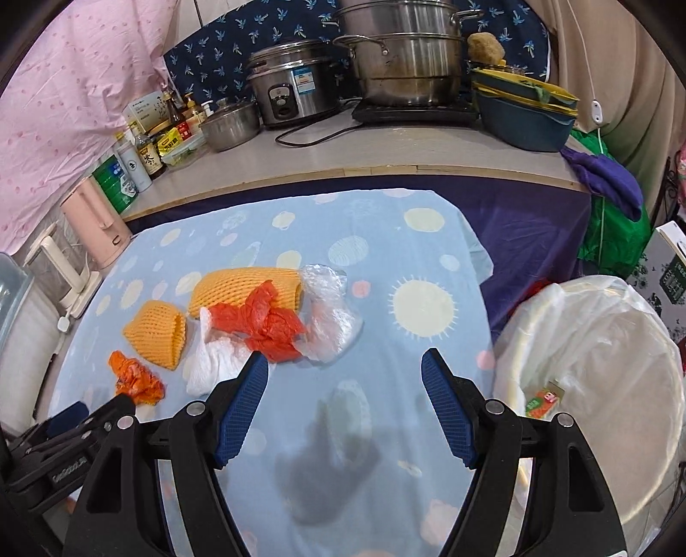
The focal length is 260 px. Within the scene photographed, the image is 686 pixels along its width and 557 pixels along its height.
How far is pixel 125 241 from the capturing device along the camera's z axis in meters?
0.533

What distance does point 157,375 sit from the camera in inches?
9.17

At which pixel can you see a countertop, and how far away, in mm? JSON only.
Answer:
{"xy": [386, 146], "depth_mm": 422}

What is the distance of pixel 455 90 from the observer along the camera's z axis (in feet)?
1.466

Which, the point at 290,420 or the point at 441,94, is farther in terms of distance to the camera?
the point at 441,94

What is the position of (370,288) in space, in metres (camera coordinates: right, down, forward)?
(0.025, 0.000, 0.261)

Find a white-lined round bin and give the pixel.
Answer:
[600, 386]

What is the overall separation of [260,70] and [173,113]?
0.467 meters

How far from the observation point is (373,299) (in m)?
0.253

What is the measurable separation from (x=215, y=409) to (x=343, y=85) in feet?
3.347

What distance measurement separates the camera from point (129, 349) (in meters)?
0.261

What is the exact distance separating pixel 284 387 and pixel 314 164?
36.0cm

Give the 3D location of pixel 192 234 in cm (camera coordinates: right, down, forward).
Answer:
(-26.5, -9.3, 40.2)

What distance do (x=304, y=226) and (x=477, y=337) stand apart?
24.7 centimetres

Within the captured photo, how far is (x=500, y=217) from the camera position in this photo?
48.2 cm

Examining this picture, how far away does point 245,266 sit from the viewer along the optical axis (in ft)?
1.030

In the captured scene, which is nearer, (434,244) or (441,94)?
(434,244)

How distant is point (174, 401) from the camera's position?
0.211 m

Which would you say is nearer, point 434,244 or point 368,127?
point 434,244
